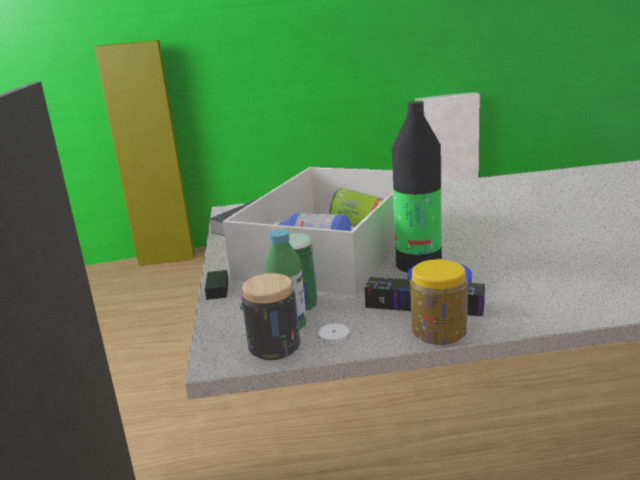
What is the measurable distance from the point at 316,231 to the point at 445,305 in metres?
0.28

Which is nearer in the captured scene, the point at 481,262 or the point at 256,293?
the point at 256,293

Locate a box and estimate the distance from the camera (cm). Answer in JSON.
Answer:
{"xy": [216, 284], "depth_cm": 112.5}

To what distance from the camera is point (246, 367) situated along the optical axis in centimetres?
90.4

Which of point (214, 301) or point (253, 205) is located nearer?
point (214, 301)

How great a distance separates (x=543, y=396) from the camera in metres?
2.17

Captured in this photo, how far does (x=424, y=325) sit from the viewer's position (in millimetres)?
911

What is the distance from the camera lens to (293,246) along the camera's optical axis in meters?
1.00

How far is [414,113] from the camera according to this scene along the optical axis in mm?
1073

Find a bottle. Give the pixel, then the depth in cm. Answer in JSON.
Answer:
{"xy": [417, 190], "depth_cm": 109.4}

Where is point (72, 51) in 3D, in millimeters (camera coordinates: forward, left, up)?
(3247, 1300, 990)

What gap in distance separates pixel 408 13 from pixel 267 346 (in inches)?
124.21

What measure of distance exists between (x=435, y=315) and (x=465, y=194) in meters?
0.74

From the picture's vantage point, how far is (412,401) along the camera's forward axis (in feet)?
7.23

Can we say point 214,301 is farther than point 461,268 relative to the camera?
Yes

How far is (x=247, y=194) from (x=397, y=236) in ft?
8.77

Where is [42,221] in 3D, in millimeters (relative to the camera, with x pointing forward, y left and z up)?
(1389, 623, 42)

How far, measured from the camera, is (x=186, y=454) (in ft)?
6.68

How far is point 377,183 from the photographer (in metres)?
1.41
